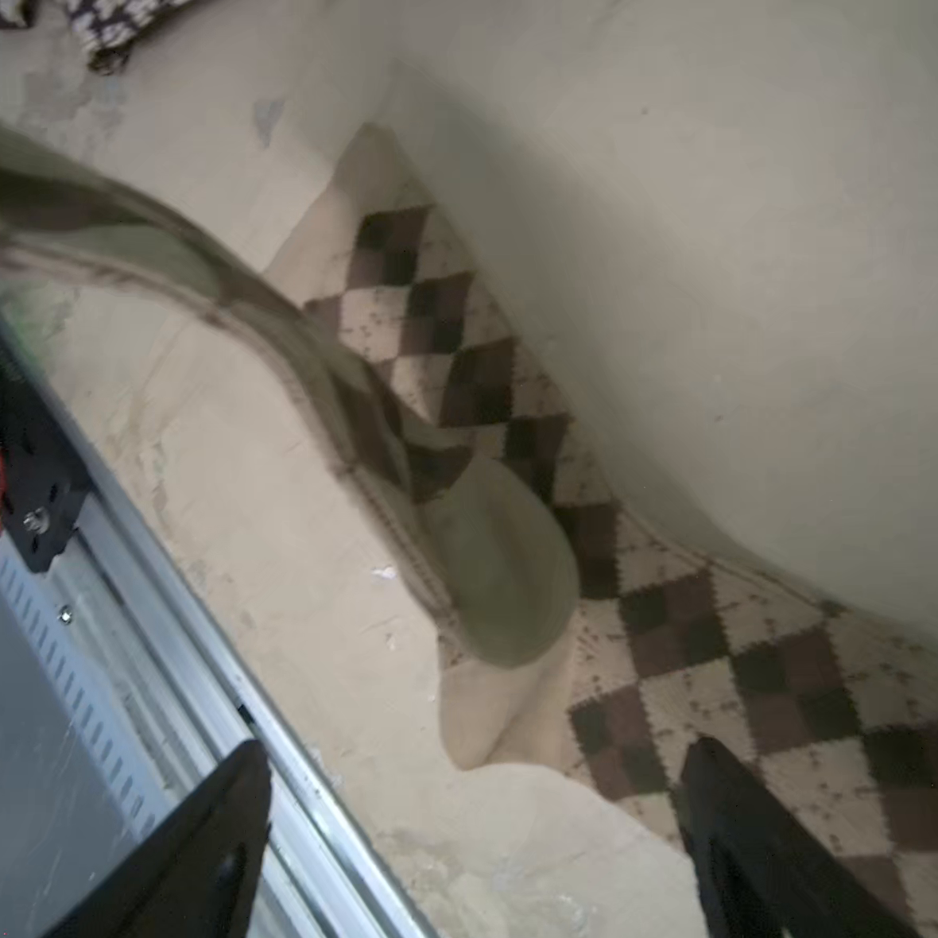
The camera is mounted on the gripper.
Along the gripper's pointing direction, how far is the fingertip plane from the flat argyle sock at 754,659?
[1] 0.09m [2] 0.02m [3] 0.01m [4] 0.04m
[4]

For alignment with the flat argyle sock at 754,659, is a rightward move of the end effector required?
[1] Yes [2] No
[1]

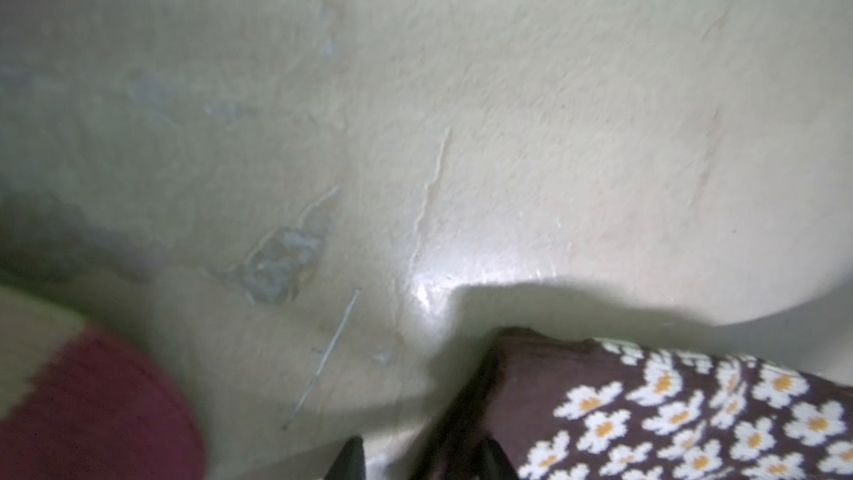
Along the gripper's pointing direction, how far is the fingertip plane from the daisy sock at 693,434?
0.02m

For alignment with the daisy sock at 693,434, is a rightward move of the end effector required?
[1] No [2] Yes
[2]

